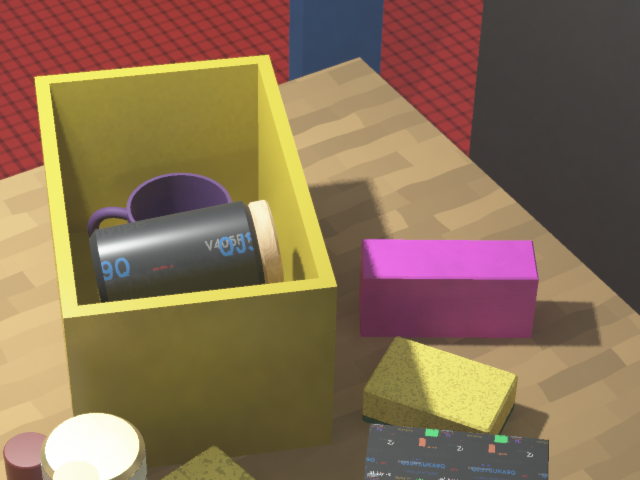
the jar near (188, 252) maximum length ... 0.14 metres
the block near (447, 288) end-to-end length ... 0.15 metres
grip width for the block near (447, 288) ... 0.08 metres
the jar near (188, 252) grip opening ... 0.06 metres
